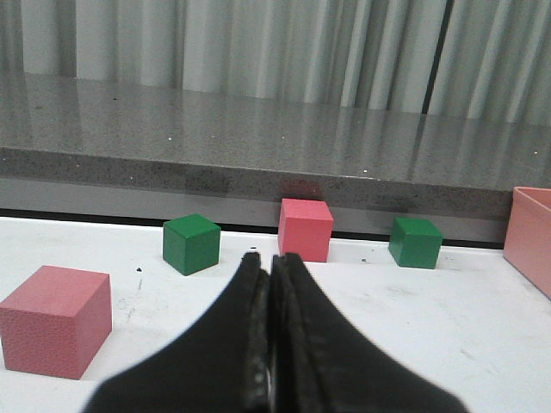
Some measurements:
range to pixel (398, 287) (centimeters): 49.9
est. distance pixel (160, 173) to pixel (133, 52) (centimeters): 65.3
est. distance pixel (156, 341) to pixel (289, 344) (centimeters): 33.3
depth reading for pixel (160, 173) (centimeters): 55.7
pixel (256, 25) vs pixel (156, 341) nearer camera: pixel (156, 341)
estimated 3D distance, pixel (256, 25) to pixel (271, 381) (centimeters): 107.8
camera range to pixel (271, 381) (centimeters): 8.9
